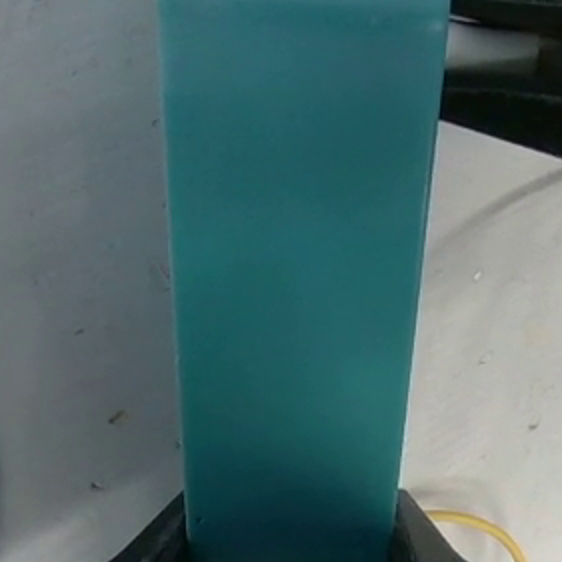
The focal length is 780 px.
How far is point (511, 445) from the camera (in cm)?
22.0
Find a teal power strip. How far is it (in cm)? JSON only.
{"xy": [303, 29], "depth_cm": 8.2}
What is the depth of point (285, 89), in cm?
8.5
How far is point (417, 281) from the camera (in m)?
0.098
